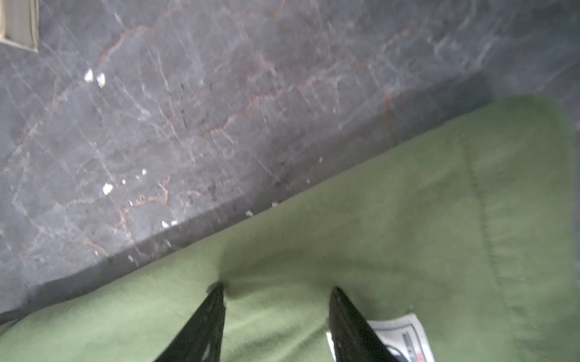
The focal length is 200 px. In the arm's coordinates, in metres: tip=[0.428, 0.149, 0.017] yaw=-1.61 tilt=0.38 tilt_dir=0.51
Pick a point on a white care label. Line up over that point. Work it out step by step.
White care label: pixel (405, 332)
Where the gripper would land: (277, 291)
Offset right in the picture ≈ 0.059 m
Offset up in the picture ≈ -0.012 m
Picture right, in the arm's axes = (cos(yaw), sin(yaw)) = (cos(-1.61), sin(-1.61)) = (-0.039, -0.999)
Picture up, in the arm's axes = (-sin(yaw), cos(yaw)) = (0.999, -0.039)
Move = offset right · picture right + offset up · picture up = 0.059 · (-0.039, -0.999) + (-0.012) · (0.999, -0.039) = (-0.014, -0.058) m
Target = tip + move = (0.428, 0.149) + (-0.014, -0.058) = (0.414, 0.091) m
Distance to move = √((-0.014)² + (-0.058)²) = 0.060 m
Lined up before moving (within 0.02 m)? 0.060 ≥ 0.02, so no
